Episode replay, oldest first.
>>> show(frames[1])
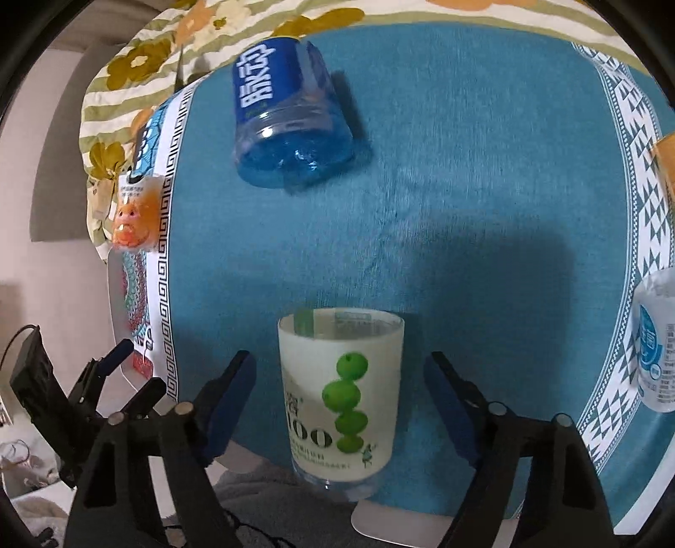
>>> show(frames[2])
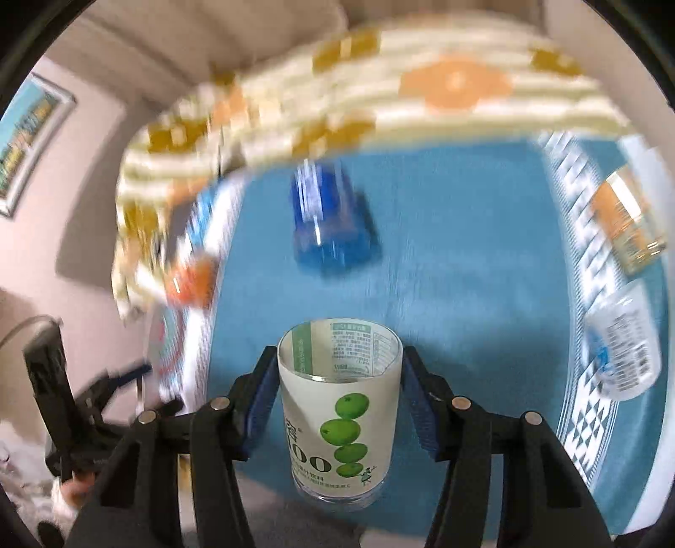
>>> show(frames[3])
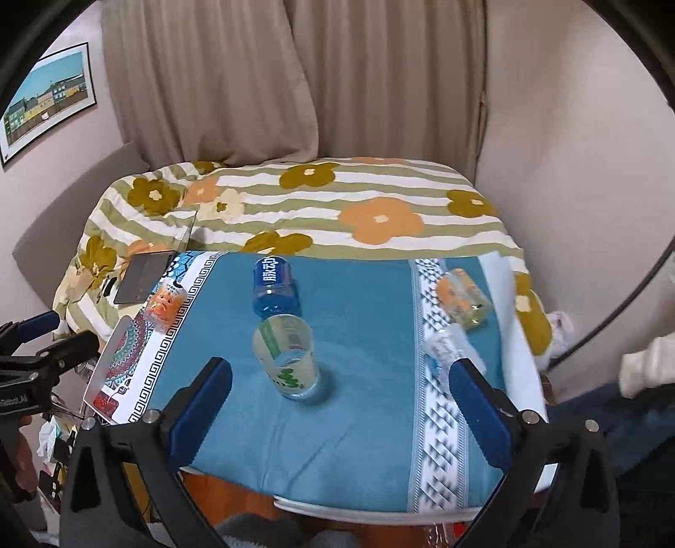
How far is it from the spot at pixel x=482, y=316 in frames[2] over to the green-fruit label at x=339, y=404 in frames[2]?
157 mm
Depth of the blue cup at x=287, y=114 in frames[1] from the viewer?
98 mm
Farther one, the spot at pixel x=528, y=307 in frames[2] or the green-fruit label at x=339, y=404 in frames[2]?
The spot at pixel x=528, y=307 in frames[2]
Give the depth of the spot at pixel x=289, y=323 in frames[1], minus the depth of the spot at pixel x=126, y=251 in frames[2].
-720 mm
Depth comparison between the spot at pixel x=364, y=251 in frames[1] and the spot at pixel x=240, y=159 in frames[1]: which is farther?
The spot at pixel x=364, y=251 in frames[1]
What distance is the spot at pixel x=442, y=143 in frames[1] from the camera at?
125 mm
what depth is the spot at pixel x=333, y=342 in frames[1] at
99 mm
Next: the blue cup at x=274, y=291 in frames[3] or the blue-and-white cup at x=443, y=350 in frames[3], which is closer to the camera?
The blue-and-white cup
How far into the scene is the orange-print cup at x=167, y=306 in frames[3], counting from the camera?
376 mm
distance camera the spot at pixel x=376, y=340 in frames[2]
119 mm
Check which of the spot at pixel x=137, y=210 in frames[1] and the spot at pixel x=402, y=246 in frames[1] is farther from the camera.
The spot at pixel x=137, y=210 in frames[1]
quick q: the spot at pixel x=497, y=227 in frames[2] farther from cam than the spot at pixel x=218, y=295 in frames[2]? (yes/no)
No
